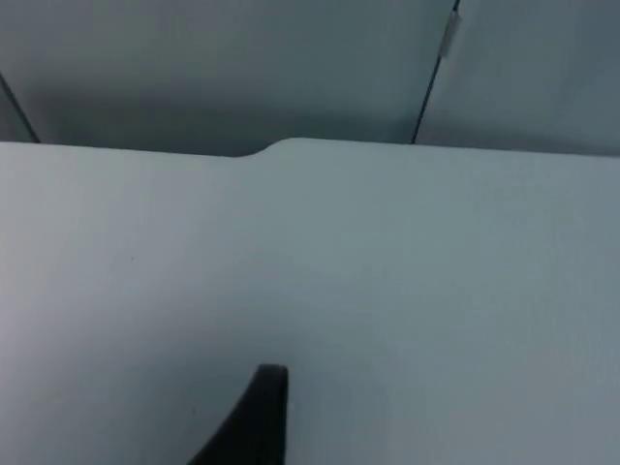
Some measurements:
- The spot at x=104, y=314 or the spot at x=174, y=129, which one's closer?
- the spot at x=104, y=314
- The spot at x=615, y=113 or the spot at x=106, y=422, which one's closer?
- the spot at x=106, y=422
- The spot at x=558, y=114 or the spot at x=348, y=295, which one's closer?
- the spot at x=348, y=295
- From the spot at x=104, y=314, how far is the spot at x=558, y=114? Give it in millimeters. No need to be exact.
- around 453 mm
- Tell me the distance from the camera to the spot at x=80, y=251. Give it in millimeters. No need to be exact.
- around 506 mm
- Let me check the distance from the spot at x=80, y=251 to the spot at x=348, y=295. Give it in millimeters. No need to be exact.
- around 230 mm
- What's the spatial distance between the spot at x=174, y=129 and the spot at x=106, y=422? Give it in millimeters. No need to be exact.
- around 311 mm
